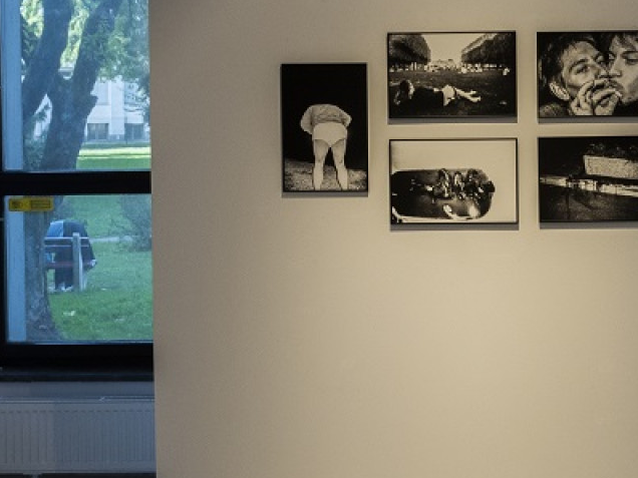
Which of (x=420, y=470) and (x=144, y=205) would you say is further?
(x=144, y=205)

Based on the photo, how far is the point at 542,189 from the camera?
18.0 ft

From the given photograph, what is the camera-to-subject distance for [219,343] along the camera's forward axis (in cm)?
573

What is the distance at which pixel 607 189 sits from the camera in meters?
5.46

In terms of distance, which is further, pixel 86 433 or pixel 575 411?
pixel 86 433

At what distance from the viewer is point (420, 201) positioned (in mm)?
5567

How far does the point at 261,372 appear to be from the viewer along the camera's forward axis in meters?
5.72

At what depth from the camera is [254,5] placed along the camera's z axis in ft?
18.4

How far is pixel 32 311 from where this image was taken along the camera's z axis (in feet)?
23.3

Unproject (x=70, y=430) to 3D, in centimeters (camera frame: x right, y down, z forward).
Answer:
(-111, 86, 673)

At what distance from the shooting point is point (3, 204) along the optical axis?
702cm

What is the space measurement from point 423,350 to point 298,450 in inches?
24.9

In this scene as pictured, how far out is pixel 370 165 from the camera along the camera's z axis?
18.4ft

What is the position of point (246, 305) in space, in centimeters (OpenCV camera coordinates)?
(-28, 26, 570)

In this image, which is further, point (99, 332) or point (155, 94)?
point (99, 332)

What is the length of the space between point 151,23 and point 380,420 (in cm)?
180

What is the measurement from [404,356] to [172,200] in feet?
3.60

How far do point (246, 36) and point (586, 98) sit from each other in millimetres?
1351

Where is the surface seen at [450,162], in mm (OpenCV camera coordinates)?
(514, -296, 5542)

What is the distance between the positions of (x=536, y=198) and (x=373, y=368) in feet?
3.02

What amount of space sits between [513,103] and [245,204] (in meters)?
1.12
